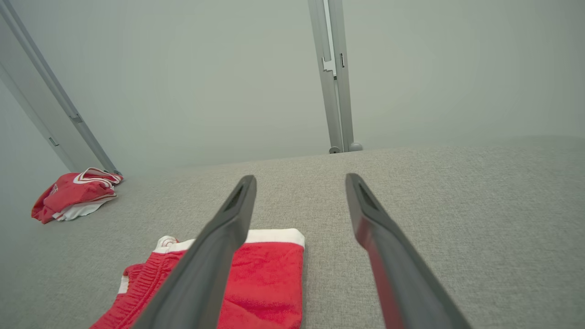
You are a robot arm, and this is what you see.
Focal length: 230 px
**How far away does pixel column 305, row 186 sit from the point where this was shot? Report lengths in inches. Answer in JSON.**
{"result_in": 13.4}

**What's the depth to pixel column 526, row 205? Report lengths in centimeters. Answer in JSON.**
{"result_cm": 23.0}

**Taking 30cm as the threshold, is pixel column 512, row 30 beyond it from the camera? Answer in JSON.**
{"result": true}

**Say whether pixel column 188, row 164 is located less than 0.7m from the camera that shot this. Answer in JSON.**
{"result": false}

